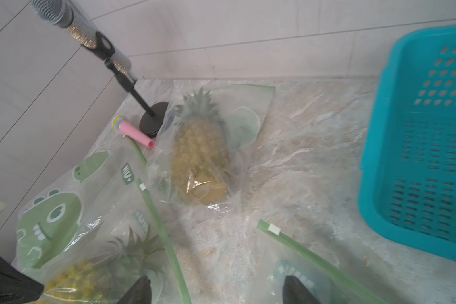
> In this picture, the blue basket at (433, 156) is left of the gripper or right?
Right.
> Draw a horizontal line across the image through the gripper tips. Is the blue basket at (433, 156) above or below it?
Above.
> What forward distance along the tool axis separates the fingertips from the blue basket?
19.6 centimetres.
